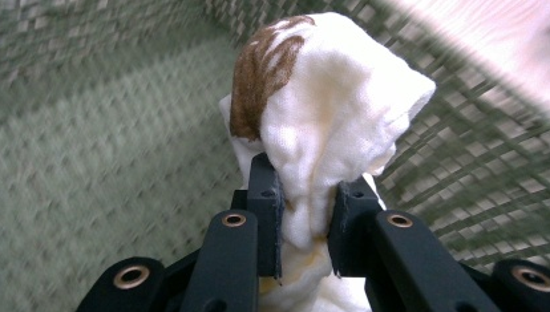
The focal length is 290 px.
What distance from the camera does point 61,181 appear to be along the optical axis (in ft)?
0.656

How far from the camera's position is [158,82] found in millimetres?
251

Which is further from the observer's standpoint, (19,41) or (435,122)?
(19,41)

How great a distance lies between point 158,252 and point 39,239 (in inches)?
2.94

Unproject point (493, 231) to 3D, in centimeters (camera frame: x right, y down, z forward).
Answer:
(12.9, 4.5, 16.9)

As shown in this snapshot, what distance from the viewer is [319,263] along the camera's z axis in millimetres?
100

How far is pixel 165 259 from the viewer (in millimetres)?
185

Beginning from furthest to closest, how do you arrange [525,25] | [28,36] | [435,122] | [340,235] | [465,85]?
[525,25]
[28,36]
[435,122]
[465,85]
[340,235]

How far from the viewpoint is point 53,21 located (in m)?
0.218

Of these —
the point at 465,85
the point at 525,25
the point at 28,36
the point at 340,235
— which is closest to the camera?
the point at 340,235

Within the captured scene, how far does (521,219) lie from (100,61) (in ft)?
1.065

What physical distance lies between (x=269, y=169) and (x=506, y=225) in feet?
0.498

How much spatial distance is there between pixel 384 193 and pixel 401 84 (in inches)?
6.29

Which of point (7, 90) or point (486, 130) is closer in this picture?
point (486, 130)

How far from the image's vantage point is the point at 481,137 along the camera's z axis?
14.4cm

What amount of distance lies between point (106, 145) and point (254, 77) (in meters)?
0.173

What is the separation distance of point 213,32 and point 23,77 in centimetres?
16.3

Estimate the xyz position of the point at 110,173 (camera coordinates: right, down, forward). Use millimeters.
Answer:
(-119, 13, 208)

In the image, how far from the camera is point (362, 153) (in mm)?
83

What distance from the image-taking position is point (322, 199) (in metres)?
0.091

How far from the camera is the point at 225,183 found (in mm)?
215

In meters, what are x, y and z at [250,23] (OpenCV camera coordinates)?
(-0.021, -0.111, 0.240)

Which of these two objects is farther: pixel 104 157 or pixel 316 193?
pixel 104 157
